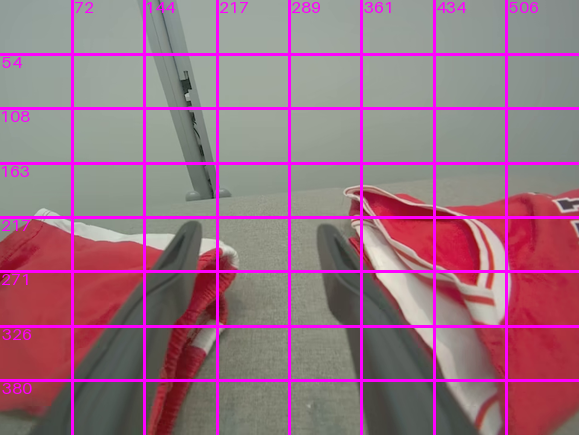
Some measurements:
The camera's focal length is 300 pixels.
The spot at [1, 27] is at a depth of 49.4 cm.
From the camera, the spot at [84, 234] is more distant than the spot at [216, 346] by 10.6 cm.
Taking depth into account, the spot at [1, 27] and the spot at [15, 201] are 42.0 cm apart.
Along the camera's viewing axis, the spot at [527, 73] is 56.6 cm out.
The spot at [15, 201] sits 70.2 cm from the camera.
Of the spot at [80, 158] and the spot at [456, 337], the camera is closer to the spot at [456, 337].
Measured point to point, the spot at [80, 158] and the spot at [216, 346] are 66.6 cm apart.
